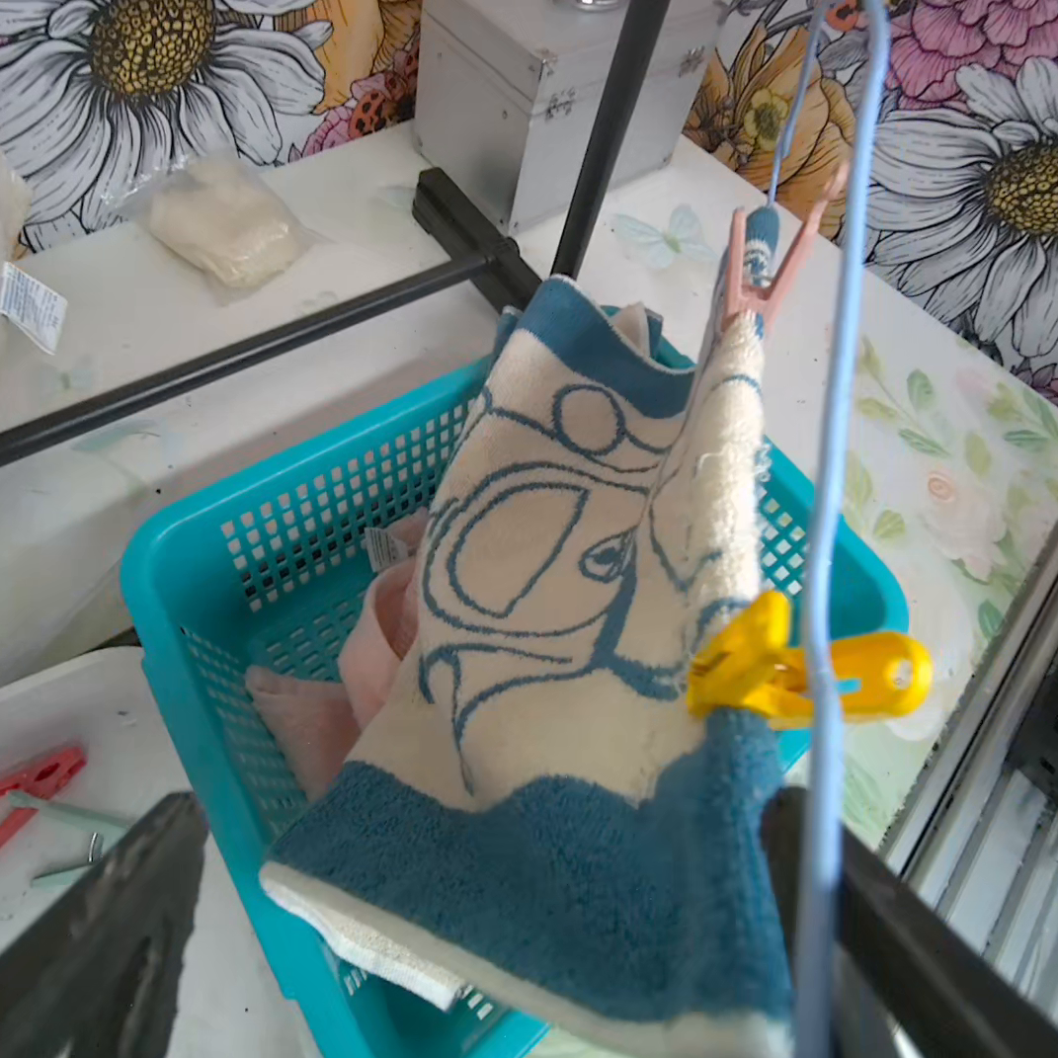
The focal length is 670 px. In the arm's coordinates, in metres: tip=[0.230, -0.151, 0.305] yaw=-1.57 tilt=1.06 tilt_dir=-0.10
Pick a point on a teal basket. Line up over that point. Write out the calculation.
Teal basket: pixel (247, 575)
Going straight down, the gripper lands at: (393, 900)
Offset right in the image ≈ -0.095 m
Offset up in the image ≈ 0.146 m
Image right, in the arm's axes = (cos(yaw), sin(yaw)) = (cos(-1.57), sin(-1.57)) = (0.001, -1.000)
Image up, in the arm's axes = (-sin(yaw), cos(yaw)) = (1.000, 0.001)
Move = offset right · image right + offset up · image up = -0.095 · (0.001, -1.000) + 0.146 · (1.000, 0.001) = (0.146, 0.095) m
New position = tip + move = (0.230, -0.151) + (0.146, 0.095) = (0.376, -0.056) m
Length of the move = √(0.146² + 0.095²) = 0.174 m
Already lined up (within 0.02 m)? 0.174 ≥ 0.02, so no
